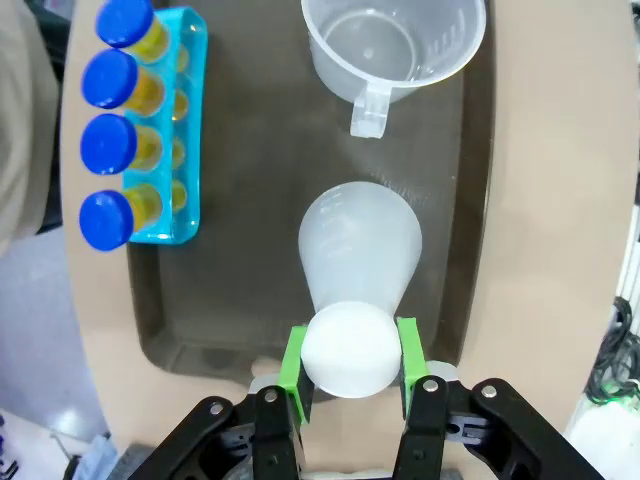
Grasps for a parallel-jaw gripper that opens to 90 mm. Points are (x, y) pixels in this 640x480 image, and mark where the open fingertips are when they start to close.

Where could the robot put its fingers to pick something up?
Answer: [[79, 204], [180, 225]]

